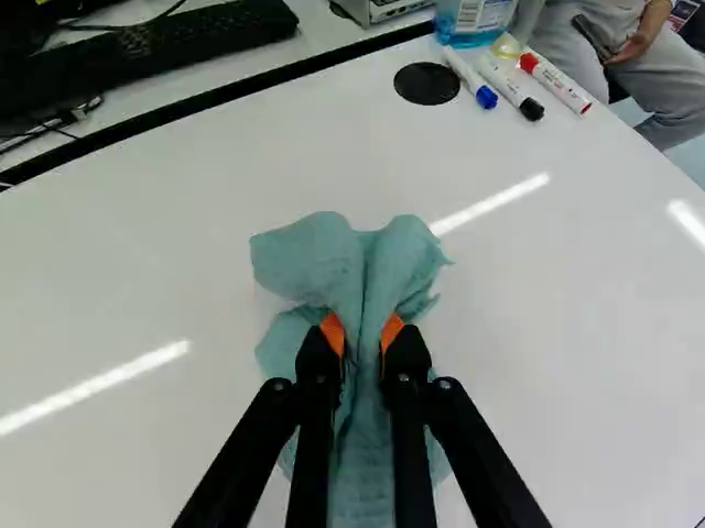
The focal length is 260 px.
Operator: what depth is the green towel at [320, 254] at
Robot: Roughly 17.5 centimetres.
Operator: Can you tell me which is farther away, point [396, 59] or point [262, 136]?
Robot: Point [396, 59], I'd say.
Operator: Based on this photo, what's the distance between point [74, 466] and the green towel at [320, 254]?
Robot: Roughly 25.3 centimetres in a straight line.
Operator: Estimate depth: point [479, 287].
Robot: Approximately 24.9 centimetres.
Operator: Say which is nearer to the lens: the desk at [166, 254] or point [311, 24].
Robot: The desk at [166, 254] is nearer.
